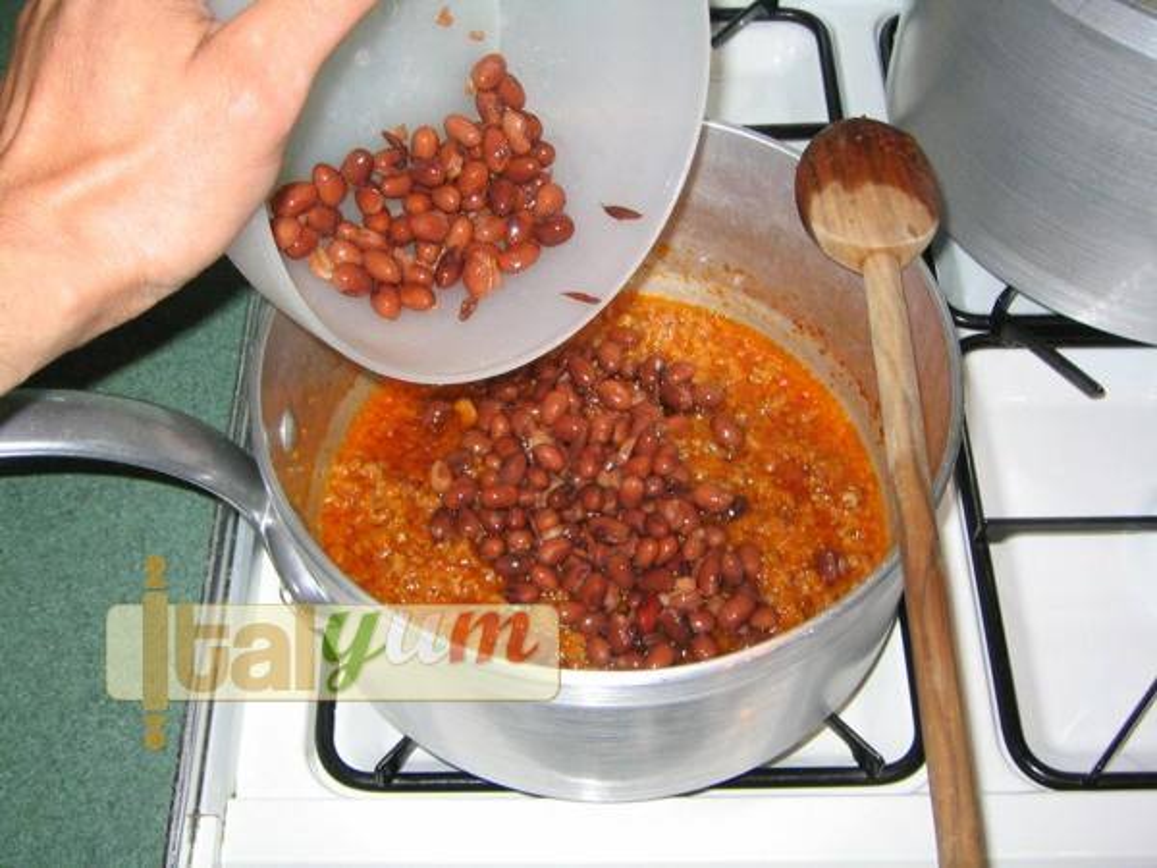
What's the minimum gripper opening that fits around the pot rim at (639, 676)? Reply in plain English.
The pot rim at (639, 676) is approximately 19.9 cm in width.
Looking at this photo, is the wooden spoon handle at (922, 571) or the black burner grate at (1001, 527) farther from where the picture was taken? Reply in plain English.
Ranking the wooden spoon handle at (922, 571) and the black burner grate at (1001, 527) by depth, the farther comes out as the black burner grate.
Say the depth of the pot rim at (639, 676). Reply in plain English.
The image puts the pot rim at (639, 676) at a depth of 56.6 cm.
